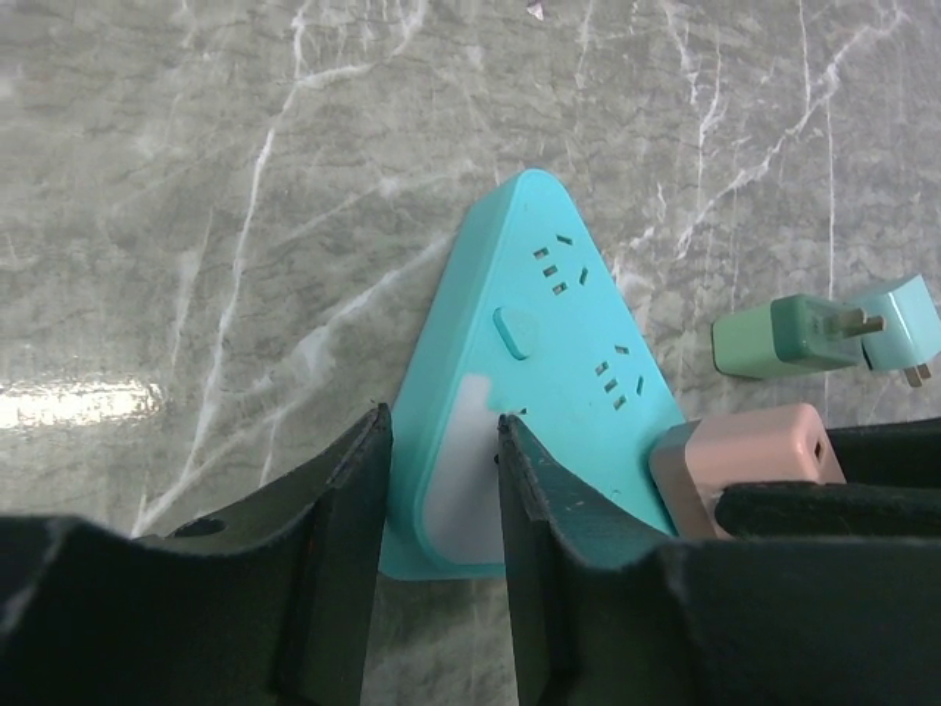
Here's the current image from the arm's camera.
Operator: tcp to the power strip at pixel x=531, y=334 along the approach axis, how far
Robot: 3.0 cm
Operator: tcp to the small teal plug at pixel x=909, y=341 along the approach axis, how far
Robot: 11.8 cm
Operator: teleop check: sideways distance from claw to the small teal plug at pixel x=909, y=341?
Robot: 23.5 cm to the right
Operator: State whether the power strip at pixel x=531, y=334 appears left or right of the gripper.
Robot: right
